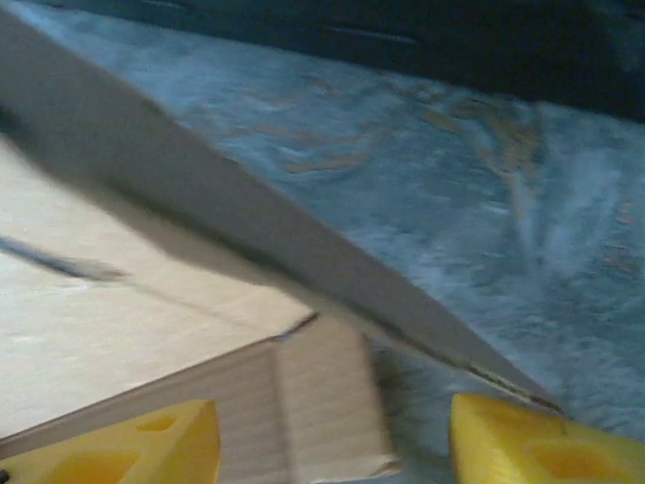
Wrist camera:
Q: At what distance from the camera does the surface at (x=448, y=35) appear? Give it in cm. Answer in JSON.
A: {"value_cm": 8.3}
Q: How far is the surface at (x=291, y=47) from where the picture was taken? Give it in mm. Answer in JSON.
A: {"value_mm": 135}
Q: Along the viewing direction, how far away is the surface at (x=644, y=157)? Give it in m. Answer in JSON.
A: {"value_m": 0.086}
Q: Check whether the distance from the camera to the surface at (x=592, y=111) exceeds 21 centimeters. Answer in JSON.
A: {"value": false}
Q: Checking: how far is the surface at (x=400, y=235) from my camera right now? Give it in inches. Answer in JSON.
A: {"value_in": 4.5}
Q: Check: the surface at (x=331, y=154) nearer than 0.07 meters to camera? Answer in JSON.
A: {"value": false}
